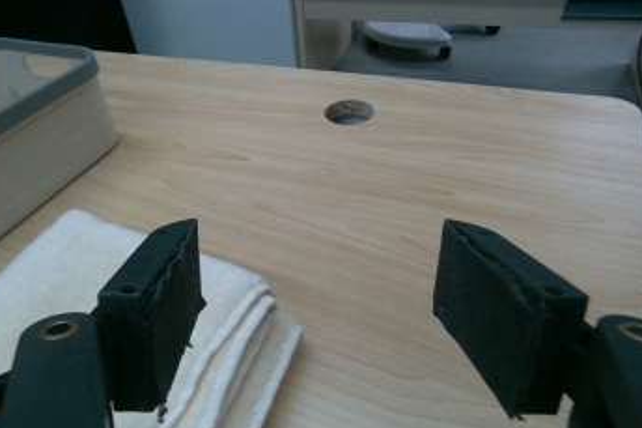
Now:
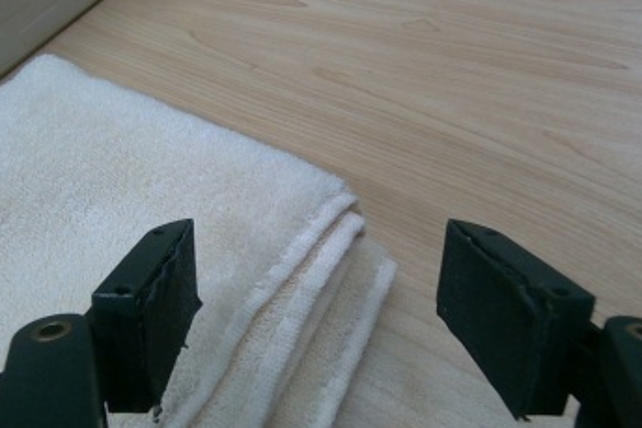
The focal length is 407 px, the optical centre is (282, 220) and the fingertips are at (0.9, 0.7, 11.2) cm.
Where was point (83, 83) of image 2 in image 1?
[101, 227]
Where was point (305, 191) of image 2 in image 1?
[238, 284]
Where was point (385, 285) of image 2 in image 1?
[294, 341]
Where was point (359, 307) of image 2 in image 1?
[277, 355]
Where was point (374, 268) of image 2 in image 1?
[286, 330]
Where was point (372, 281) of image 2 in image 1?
[285, 338]
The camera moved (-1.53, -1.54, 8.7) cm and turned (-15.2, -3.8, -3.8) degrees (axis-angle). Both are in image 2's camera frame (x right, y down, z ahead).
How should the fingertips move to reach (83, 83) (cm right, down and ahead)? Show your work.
Same point in image 1: (101, 227)
Lens distortion: small
Corrected for the turn = (101, 227) rotated by (15.2, 3.8, 3.8) degrees = (130, 107)
Parallax in x = 130 − 83 = 47 px
Pixels from centre = 130 − 282 = -152 px
Depth = (focal length × move right − pixels from centre × move ahead) / parallax = (407 × (-1.53) − (-152) × 8.7) / 47 = (-622.71 − (-1322.4)) / 47 = 699.69 / 47 = 14.9 cm
Right of the camera = (x − centre x) × depth / focal length = (83 − 282) × 14.9 / 407 = -7.3 cm
Down from the camera = (y − centre y) × depth / focal length = (83 − 220) × 14.9 / 407 = -5.0 cm
From the fingertips = (right, down, depth) − fingertips = (-7.3, -5.0, 14.9) − (0.9, 0.7, 11.2) = (-8.2, -5.7, 3.7) cm
Between the fingers? no
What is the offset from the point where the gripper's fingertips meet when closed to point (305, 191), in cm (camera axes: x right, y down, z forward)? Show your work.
Same point in image 1: (238, 284)
Lens distortion: small
Corrected for the turn = (238, 284) rotated by (15.2, 3.8, 3.8) degrees = (265, 173)
Parallax in x = 265 − 305 = -40 px
Pixels from centre = 265 − 282 = -17 px
Depth = (focal length × move right − pixels from centre × move ahead) / parallax = (407 × (-1.53) − (-17) × 8.7) / (-40) = (-622.71 − (-147.9)) / (-40) = -474.81 / (-40) = 11.9 cm
Right of the camera = (x − centre x) × depth / focal length = (305 − 282) × 11.9 / 407 = 0.7 cm
Down from the camera = (y − centre y) × depth / focal length = (191 − 220) × 11.9 / 407 = -0.8 cm
From the fingertips = (right, down, depth) − fingertips = (0.7, -0.8, 11.9) − (0.9, 0.7, 11.2) = (-0.2, -1.5, 0.7) cm
Between the fingers? maybe
